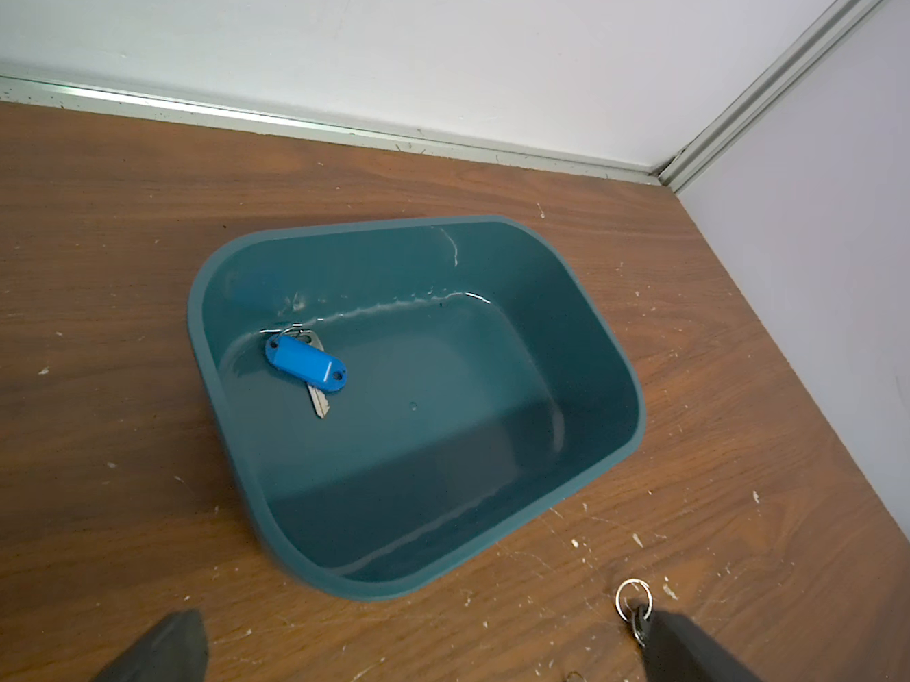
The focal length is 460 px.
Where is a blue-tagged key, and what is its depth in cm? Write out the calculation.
Position in the image: (293, 358)
Edges: (266, 343), (345, 382)
Apparent size = sqrt((345 - 266)^2 + (382 - 343)^2) = 88 px
True size: about 4.9 cm
Distance = focal length * true size / apparent size = 460 * 4.9 / 88 = 25.6 cm
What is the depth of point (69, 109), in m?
0.29
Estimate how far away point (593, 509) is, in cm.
32.2
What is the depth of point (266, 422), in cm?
24.6
